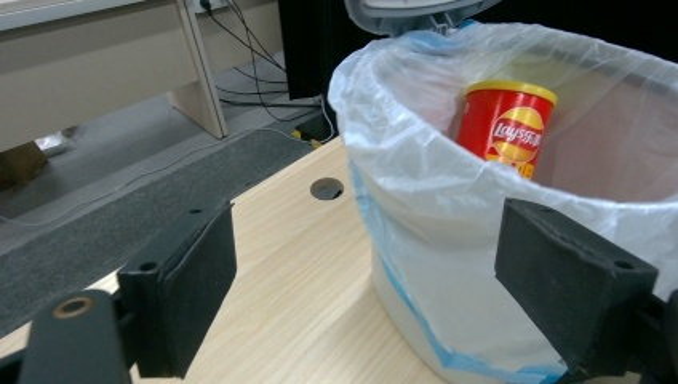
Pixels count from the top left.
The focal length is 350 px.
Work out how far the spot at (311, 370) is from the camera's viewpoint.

The depth is 32.5 cm.

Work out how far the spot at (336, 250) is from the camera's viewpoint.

The depth is 42.6 cm.

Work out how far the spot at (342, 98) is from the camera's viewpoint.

The depth is 23.4 cm.

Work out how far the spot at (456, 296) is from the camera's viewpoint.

The depth is 20.8 cm.

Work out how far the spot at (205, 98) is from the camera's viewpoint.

The depth is 164.4 cm.

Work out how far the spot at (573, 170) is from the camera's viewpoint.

The depth is 30.0 cm.

